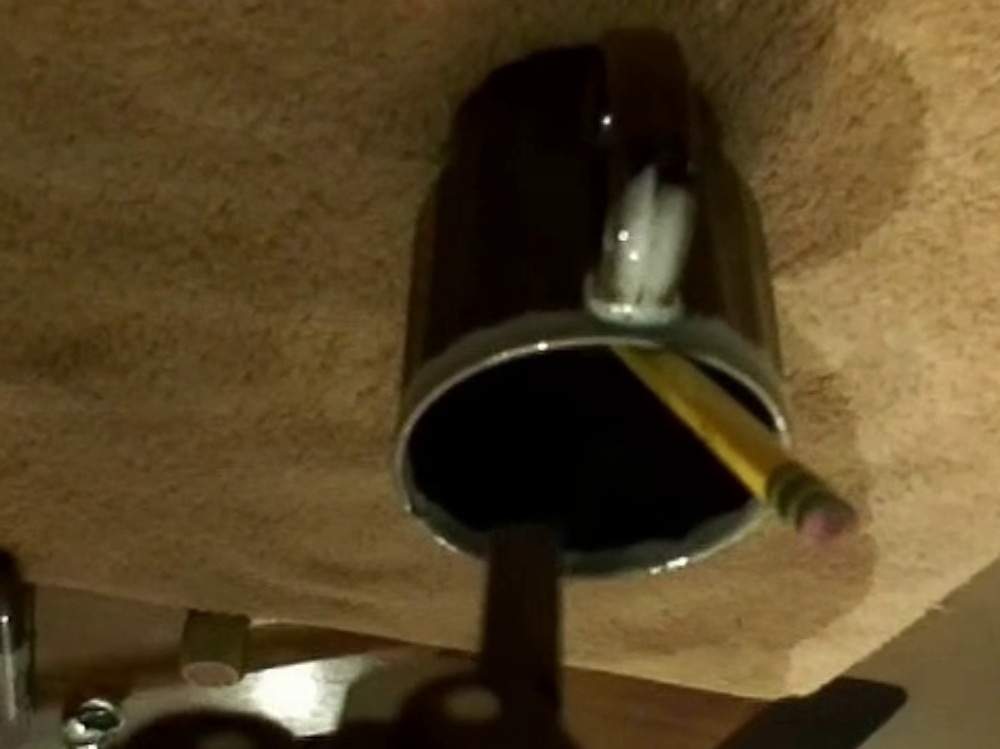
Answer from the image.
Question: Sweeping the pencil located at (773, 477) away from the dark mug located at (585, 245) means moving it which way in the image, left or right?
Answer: right

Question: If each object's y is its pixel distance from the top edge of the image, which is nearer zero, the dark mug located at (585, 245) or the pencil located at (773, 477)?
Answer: the dark mug

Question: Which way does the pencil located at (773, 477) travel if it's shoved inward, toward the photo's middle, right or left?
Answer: left

